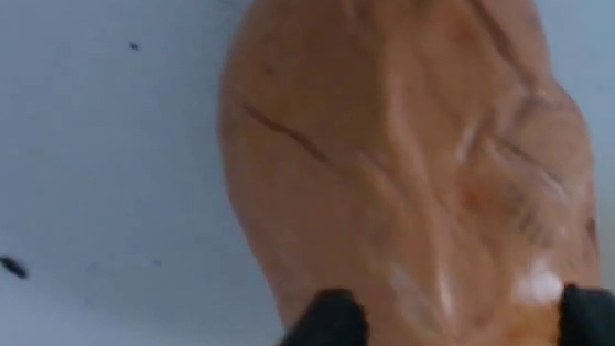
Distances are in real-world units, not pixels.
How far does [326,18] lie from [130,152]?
6.1 centimetres

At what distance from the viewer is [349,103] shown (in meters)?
0.16

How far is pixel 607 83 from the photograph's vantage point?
8.69 inches

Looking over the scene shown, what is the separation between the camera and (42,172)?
0.20 meters

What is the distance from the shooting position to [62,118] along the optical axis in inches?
8.07

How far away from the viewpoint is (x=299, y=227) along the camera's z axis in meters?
0.17

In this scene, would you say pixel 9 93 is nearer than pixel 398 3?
No

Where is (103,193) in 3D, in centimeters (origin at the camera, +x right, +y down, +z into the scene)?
(-4.0, 0.4, 20.7)

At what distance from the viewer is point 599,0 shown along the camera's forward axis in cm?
21.9

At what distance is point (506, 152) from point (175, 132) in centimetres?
7.8

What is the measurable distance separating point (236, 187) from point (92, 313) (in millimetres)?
50

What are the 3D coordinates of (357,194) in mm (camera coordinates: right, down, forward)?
(8, 3, 155)

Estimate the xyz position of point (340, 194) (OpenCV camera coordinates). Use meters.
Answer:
(0.005, 0.003, 0.157)

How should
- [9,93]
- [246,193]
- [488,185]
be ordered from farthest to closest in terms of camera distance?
[9,93] → [246,193] → [488,185]

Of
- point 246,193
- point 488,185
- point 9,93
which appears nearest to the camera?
point 488,185

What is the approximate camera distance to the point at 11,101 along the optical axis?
203mm

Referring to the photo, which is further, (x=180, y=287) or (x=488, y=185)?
(x=180, y=287)

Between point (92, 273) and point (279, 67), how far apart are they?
6.7 centimetres

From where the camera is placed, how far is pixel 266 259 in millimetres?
176

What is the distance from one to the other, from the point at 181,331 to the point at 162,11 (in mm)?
65

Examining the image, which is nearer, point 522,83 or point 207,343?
point 522,83

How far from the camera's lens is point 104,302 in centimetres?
20.9

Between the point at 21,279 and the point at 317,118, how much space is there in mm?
79
